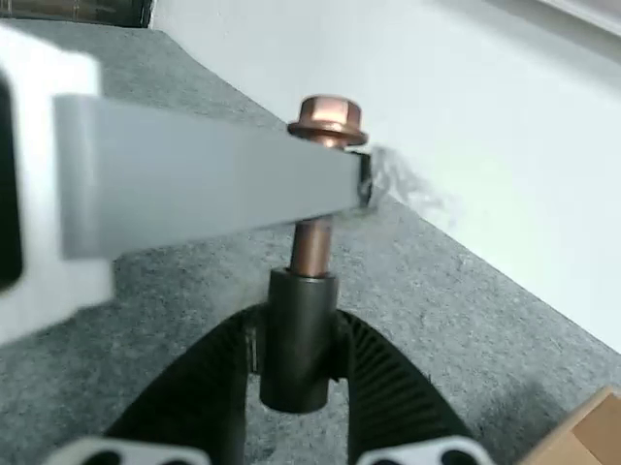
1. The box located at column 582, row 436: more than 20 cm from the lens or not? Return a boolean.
true
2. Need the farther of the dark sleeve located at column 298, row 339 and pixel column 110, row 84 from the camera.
pixel column 110, row 84
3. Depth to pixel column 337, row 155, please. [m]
0.121 m
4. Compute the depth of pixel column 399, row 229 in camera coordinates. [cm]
49.1 cm
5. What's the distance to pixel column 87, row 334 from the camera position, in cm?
25.3 cm
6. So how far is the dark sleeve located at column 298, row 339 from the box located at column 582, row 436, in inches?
12.1 in
